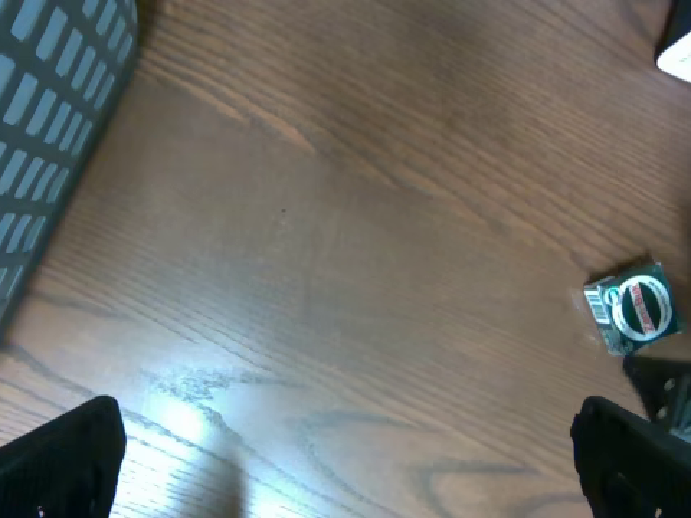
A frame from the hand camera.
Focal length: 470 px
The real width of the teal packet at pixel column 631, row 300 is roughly 6.7 cm.
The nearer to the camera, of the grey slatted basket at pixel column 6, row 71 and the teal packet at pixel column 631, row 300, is the grey slatted basket.
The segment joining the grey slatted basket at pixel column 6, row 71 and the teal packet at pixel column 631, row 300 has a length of 46.0 cm.
